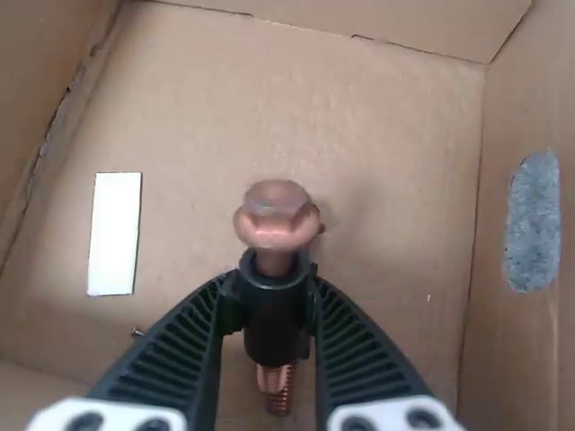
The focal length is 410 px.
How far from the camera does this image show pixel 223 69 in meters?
0.205

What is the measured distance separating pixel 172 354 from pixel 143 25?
0.181 metres

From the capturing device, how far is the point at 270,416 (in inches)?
6.18

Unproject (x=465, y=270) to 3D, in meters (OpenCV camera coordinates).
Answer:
(0.080, 0.026, 0.179)

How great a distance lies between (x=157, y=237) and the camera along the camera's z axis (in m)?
0.179

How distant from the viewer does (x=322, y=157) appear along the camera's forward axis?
0.633ft

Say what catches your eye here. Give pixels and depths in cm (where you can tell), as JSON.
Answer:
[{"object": "bolt", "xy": [274, 219]}, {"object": "sleeve", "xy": [274, 315]}, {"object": "box", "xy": [387, 125], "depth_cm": 19.9}]

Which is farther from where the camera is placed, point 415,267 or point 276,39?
point 276,39

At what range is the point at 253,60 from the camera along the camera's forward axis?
0.207 metres

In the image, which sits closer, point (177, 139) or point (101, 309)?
point (101, 309)

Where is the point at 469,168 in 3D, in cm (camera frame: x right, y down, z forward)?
(8.8, -2.0, 19.3)

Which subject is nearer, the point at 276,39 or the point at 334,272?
the point at 334,272

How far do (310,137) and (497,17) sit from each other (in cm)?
9.8

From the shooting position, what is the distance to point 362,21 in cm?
20.1

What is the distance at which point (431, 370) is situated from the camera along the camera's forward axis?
166 mm

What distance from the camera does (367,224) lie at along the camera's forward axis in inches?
7.24

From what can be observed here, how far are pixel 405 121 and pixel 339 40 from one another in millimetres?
55

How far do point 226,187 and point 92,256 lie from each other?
6.4 centimetres
